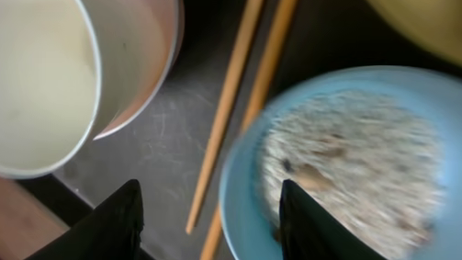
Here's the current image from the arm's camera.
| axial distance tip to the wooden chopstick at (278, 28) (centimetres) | 8 |
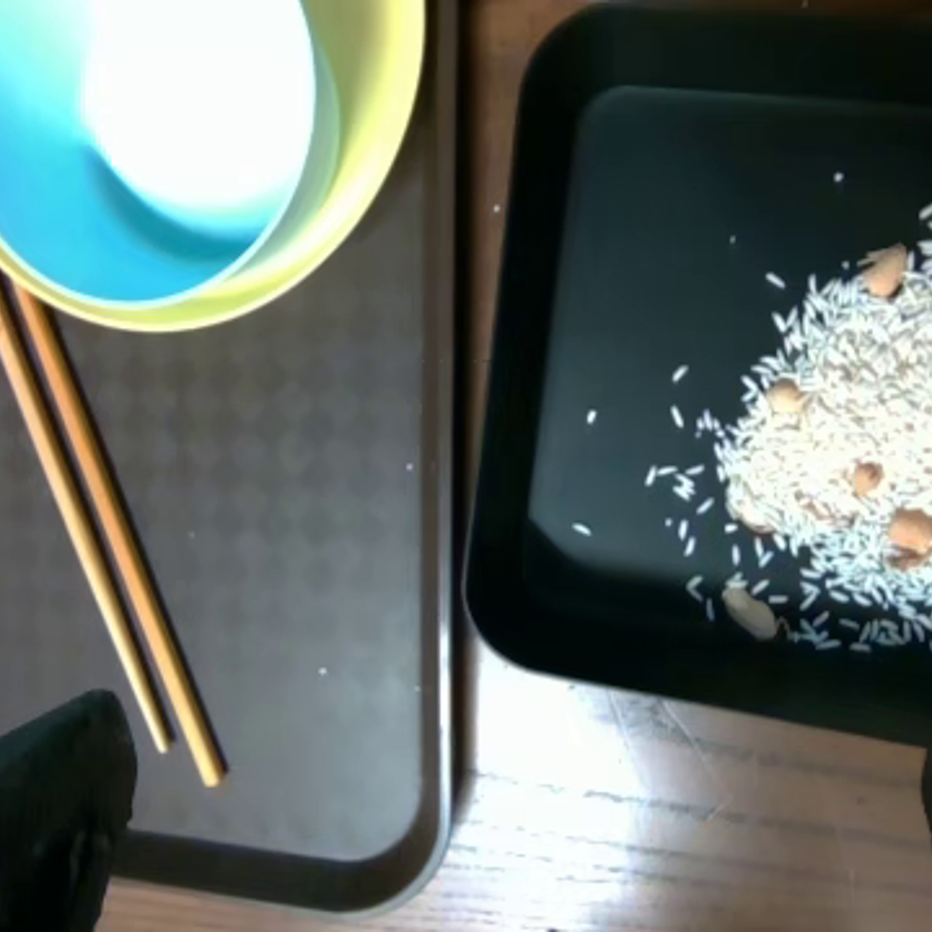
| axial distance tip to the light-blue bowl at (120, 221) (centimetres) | 22 |
